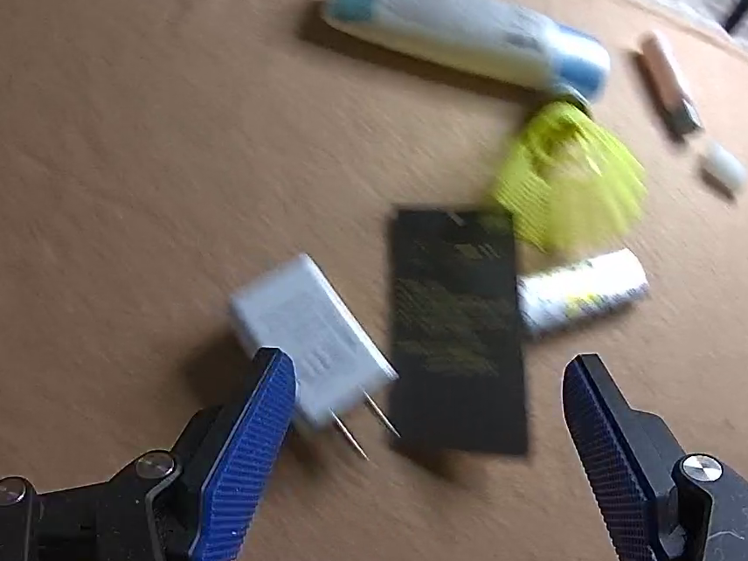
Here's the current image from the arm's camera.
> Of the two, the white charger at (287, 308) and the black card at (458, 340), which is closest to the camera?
The white charger.
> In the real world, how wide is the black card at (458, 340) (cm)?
Roughly 4.8 cm.
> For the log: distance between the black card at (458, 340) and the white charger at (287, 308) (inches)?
Roughly 2.5 in.
